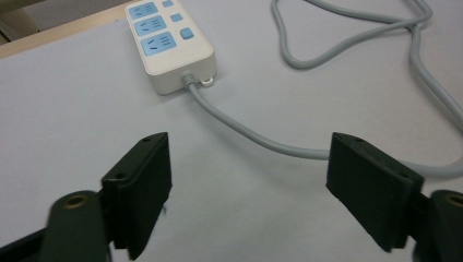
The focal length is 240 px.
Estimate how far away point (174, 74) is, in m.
0.230
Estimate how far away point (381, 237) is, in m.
0.074
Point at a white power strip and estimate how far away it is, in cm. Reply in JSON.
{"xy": [176, 50], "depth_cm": 24.3}
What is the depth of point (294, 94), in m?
0.234
